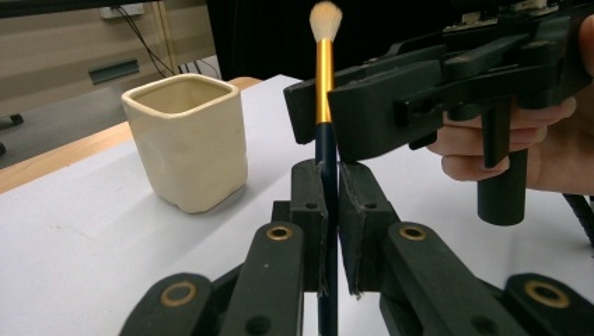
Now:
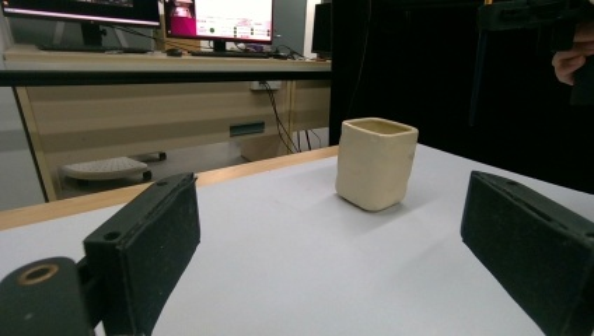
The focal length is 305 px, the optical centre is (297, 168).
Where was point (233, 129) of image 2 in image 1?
[95, 75]
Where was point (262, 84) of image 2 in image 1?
[116, 10]
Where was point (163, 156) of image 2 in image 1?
[18, 118]
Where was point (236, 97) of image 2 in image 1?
[83, 31]
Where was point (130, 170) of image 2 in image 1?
out of view
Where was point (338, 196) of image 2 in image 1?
[157, 196]
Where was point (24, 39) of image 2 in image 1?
out of view
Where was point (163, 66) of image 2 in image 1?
out of view
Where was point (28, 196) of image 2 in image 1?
out of view
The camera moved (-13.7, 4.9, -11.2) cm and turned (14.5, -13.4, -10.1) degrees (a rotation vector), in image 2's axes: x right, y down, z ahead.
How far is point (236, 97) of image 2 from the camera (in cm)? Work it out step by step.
Match in image 1: (83, 31)
Lens distortion: small
Without the rotation = (83, 31) rotated by (-14.5, 13.4, 10.1) degrees = (203, 103)
Shift in x = 203 - 236 = -33 px
Pixels from centre = 203 - 297 = -94 px
Depth = (focal length * move right - pixels from centre * move ahead) / shift = (305 * (-13.7) - (-94) * (-11.2)) / (-33) = (-4178.5 - 1052.8) / (-33) = -5231.3 / (-33) = 158.5 cm
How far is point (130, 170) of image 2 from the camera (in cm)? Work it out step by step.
Match in image 1: out of view, so can't triangulate
Depth: about 175.3 cm
